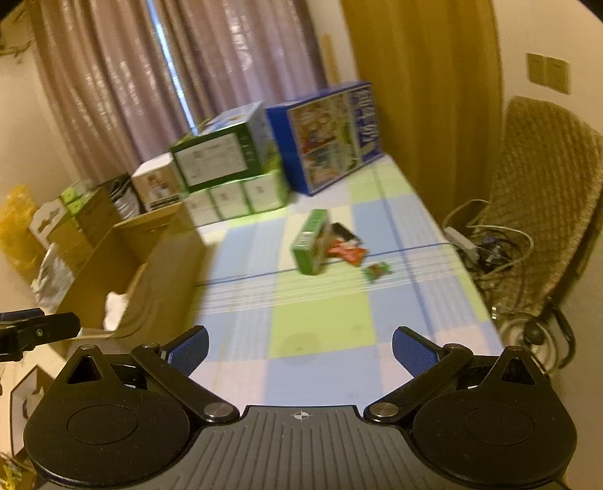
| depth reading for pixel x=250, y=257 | 55.7 cm |
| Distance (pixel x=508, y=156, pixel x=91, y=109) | 224.8 cm |
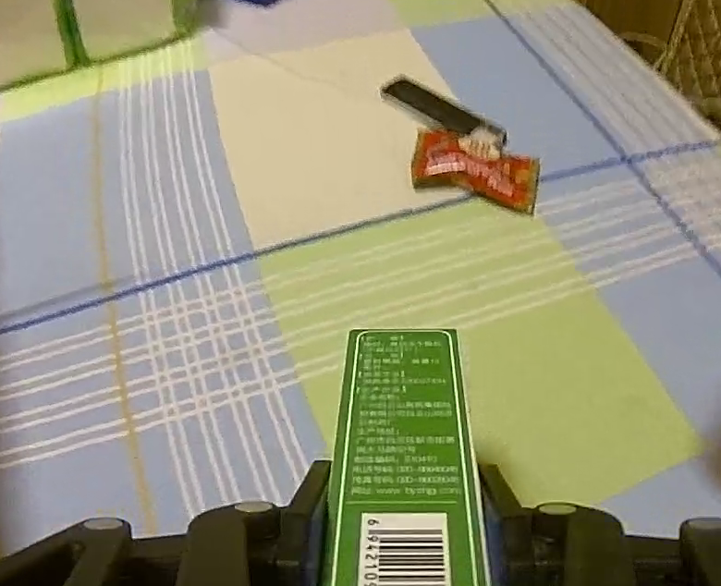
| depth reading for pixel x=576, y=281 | 32.7 cm |
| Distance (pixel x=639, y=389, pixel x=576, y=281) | 6.6 cm |
